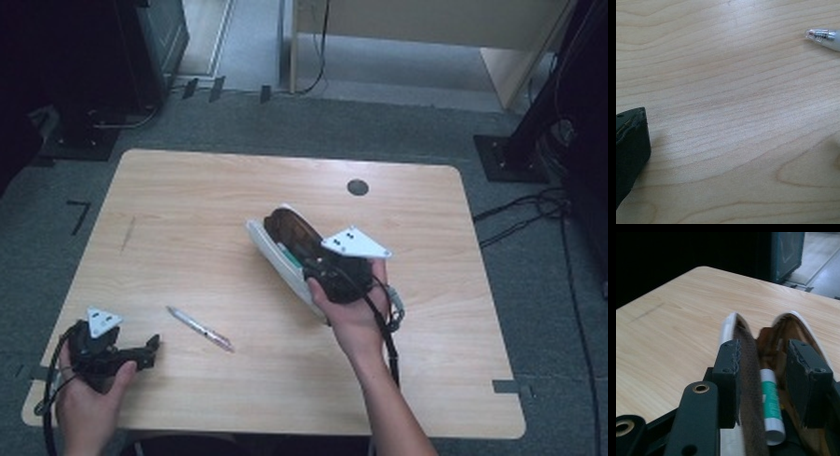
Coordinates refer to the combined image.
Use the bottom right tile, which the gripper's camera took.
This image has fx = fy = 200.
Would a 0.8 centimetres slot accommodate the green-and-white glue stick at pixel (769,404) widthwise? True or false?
false
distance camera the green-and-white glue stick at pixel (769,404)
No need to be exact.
21 centimetres, roughly.
